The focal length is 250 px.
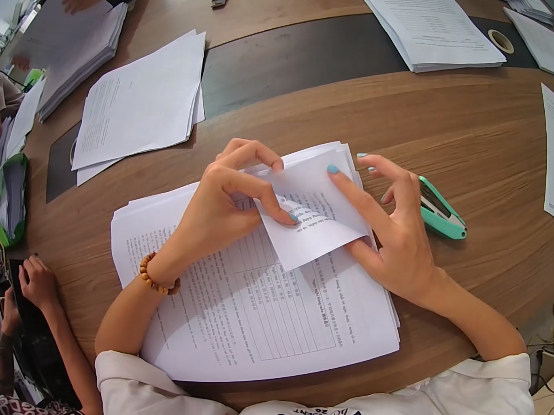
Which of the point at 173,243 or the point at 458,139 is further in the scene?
the point at 458,139

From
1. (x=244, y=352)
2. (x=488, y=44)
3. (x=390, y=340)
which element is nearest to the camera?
(x=390, y=340)

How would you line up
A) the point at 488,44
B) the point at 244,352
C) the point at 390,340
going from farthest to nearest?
the point at 488,44 → the point at 244,352 → the point at 390,340

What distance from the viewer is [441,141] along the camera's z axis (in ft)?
0.887

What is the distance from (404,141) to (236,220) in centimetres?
22.9

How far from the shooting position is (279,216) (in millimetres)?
207

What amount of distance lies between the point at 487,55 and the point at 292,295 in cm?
47.9

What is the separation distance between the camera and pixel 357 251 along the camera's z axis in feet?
0.682

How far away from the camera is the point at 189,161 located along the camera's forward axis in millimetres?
327

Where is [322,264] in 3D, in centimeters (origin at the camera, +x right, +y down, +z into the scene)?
(4.1, 5.3, 22.3)

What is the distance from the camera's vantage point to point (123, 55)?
401mm

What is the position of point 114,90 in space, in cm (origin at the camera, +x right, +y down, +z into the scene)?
(-33.4, -22.3, 38.0)

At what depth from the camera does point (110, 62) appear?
0.406m

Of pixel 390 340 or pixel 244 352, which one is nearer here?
pixel 390 340

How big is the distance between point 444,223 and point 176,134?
366 millimetres

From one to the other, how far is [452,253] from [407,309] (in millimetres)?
89

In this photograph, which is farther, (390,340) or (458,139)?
(458,139)

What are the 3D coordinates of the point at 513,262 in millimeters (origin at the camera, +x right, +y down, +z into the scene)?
(322, 82, 224)

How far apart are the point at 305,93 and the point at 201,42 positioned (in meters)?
0.218

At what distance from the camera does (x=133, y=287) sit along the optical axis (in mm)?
204

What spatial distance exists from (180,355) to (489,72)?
620 mm

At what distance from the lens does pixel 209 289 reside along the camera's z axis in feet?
0.787

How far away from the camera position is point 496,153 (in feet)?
0.819
